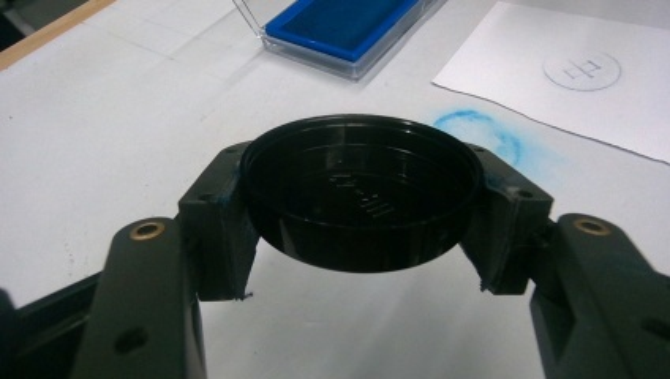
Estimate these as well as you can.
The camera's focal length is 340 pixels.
Q1. From where this photo was taken, how far away is the round black cap at pixel 361,193 (cm)? Roughly is fine. Leave out the unit.
A1. 9

Q2. Camera-wise, the white paper sheet at pixel 571,82 or the point at 122,87, which is closer?
A2. white paper sheet at pixel 571,82

Q3. Guess how far the point at 209,157 is from the lens. I need it in cm. Roughly is fine. Leave out the unit.
A3. 21

Q4. Give me the depth of the point at 381,345. I need it in cm. Roughly is fine. Leave out the unit.
A4. 13

Q5. So is the point at 321,52 further from the camera than 10 cm, would you say?
A5. yes

Q6. How far from the camera would you say the point at 177,119 is (cm)? Roughly is fine. Leave out the unit.
A6. 23

Q7. Find the real distance, not the image one, between the round black cap at pixel 361,193 and the white paper sheet at pixel 571,82. I need it in cm. Roughly is fine. Leave out the unit.
A7. 18

